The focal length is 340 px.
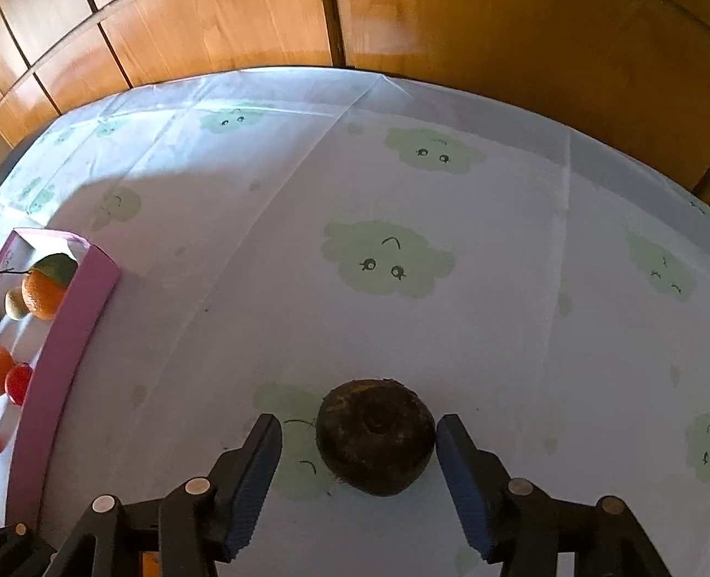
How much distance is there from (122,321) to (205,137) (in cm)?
16.3

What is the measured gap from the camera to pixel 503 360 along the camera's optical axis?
0.460 feet

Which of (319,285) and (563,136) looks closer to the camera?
(319,285)

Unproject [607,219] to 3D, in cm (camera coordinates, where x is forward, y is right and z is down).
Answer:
(17.6, 16.8, -5.2)

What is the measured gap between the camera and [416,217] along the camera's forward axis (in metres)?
0.181

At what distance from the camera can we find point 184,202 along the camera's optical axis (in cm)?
20.3

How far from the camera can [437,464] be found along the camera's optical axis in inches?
4.80

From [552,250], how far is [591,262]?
0.090 ft

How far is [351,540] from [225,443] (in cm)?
6.9

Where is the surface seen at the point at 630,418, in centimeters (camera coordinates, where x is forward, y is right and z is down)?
(11.9, 14.1, 6.1)

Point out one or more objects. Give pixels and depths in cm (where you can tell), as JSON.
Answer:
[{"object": "dark brown round fruit", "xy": [375, 436], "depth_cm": 10.8}, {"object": "tray", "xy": [67, 343]}]

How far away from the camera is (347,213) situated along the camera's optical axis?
0.185 meters

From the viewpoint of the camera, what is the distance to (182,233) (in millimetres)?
189

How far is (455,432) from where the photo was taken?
0.098 metres

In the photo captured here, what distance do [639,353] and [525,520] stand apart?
14.4 centimetres

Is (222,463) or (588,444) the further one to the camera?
(588,444)

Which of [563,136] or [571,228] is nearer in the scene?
[571,228]

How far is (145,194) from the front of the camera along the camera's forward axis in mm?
214
